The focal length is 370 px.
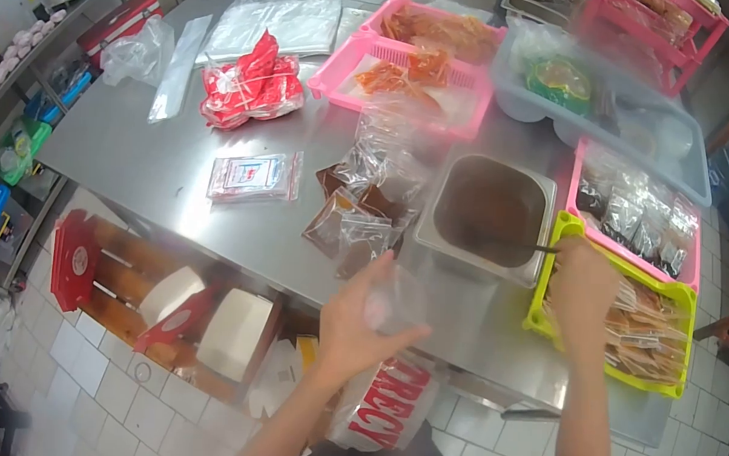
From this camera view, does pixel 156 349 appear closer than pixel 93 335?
Yes

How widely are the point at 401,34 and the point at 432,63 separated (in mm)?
141

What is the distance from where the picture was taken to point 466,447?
3.487ft

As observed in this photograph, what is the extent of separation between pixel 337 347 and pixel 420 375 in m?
0.386

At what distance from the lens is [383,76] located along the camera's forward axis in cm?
68.6

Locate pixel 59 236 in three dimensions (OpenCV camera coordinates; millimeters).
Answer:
(-785, -19, 725)

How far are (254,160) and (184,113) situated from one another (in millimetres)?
245

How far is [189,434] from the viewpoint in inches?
42.26

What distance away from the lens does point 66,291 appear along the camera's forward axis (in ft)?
2.410

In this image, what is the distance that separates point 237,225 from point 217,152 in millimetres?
156

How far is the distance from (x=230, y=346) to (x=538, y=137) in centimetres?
76.3

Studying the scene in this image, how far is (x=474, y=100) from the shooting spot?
64.9cm

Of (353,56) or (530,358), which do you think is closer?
(530,358)

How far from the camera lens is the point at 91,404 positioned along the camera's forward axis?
1037mm

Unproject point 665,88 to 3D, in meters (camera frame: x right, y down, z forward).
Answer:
(0.699, -0.372, 0.625)

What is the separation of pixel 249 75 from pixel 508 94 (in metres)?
0.461

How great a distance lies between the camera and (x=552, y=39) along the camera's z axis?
1.967 feet

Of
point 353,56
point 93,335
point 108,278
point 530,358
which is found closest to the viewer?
point 530,358

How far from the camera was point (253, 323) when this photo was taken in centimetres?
80.1

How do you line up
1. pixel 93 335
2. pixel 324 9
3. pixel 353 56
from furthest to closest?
pixel 93 335
pixel 324 9
pixel 353 56

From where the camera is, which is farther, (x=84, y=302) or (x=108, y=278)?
(x=108, y=278)

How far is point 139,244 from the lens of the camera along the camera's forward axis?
36.16 inches

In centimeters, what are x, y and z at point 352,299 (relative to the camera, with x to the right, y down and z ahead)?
(-1.2, 6.8, 35.5)
